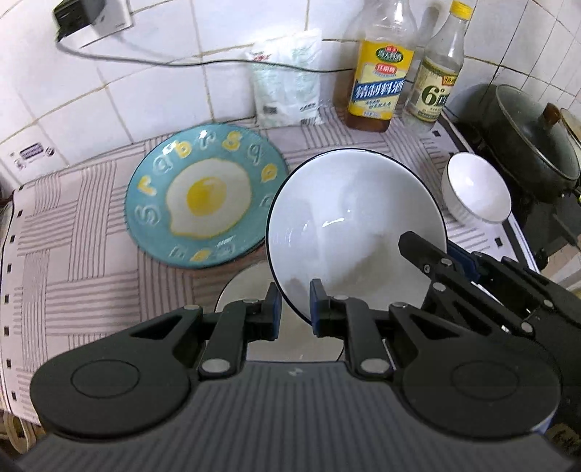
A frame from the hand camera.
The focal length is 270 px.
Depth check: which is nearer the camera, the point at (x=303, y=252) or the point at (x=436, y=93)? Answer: point at (x=303, y=252)
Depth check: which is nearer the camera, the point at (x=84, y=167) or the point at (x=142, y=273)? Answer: point at (x=142, y=273)
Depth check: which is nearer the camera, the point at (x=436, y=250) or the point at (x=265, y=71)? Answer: point at (x=436, y=250)
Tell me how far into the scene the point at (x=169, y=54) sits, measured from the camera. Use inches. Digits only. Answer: 11.4
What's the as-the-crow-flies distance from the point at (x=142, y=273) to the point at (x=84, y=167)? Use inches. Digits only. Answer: 10.0
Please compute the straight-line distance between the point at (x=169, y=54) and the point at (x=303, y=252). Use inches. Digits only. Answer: 12.9
